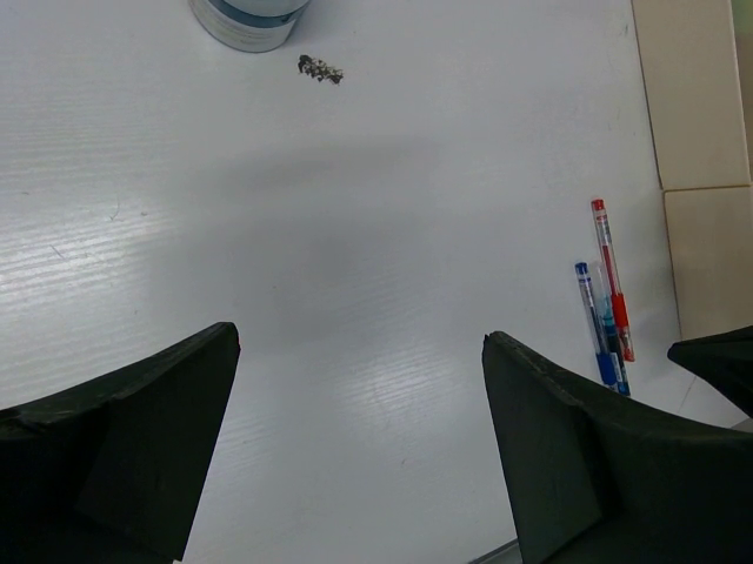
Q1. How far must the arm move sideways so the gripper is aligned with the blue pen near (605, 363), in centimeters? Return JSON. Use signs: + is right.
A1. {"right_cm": 20.3}

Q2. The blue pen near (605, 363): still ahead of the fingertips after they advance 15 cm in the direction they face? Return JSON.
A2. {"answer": false}

